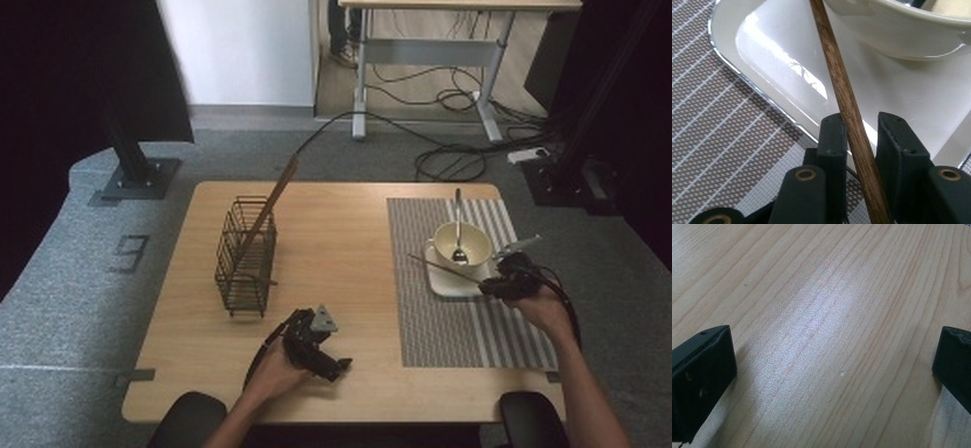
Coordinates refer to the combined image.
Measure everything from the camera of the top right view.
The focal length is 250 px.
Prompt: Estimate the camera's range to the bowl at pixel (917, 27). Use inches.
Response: Maybe 3.3 inches.

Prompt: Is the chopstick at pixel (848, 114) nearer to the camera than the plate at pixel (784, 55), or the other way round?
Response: The chopstick, it seems.

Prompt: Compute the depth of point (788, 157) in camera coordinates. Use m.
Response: Roughly 0.136 metres.

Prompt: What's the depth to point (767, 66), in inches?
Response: I'd say 5.9 inches.

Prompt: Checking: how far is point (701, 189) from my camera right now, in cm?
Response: Roughly 13.4 centimetres from the viewpoint.

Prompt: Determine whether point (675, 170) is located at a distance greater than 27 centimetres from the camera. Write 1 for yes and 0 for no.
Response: 0

